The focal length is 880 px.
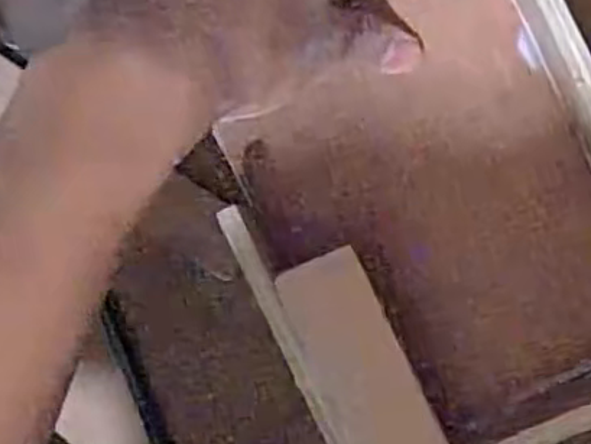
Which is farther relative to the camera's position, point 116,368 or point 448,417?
point 116,368

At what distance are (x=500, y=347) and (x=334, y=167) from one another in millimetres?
99

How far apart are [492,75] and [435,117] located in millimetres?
27

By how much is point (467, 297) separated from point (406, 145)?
6.6cm

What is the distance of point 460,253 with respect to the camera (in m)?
0.358

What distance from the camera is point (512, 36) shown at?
35.0 centimetres

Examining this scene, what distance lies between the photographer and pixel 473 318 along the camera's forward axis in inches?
14.04

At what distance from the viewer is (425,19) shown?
35.3 centimetres

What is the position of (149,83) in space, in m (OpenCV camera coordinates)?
(-0.036, -0.034, 0.223)

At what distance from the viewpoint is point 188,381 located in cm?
42.0

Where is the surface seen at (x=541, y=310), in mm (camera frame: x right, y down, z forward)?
(98, 35, 353)

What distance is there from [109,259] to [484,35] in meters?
0.190

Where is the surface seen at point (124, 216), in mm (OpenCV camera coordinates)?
(-45, -1, 231)

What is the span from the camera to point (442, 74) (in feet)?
1.159

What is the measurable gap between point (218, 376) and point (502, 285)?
144 mm

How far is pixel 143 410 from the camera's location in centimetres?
42.3

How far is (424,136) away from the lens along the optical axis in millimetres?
357

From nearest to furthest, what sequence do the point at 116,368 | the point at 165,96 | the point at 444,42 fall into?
the point at 165,96 < the point at 444,42 < the point at 116,368

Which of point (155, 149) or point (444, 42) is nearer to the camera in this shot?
point (155, 149)

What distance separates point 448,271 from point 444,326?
2.2 centimetres

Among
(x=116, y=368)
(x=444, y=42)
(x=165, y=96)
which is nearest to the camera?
(x=165, y=96)

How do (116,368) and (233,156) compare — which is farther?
(116,368)

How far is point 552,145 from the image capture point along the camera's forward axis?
350 mm
